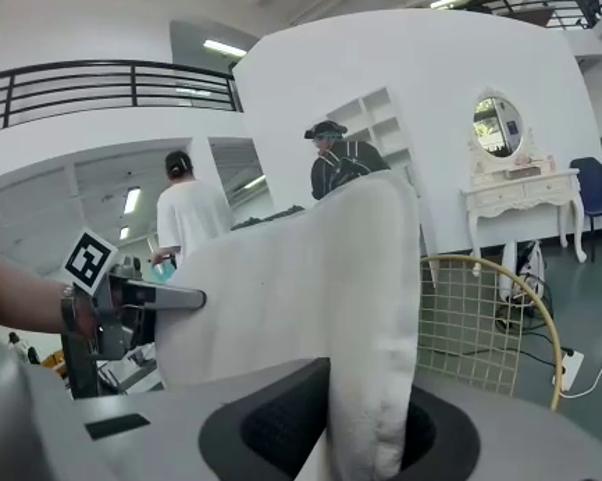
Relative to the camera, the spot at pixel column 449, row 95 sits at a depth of 1.40m.
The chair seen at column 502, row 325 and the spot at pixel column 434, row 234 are 1.22m apart.
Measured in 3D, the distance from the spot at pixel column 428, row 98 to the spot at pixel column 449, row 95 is 0.19m.
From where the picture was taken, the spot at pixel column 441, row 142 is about 1.58m away.
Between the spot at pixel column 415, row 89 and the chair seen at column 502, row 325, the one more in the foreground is the chair seen at column 502, row 325.
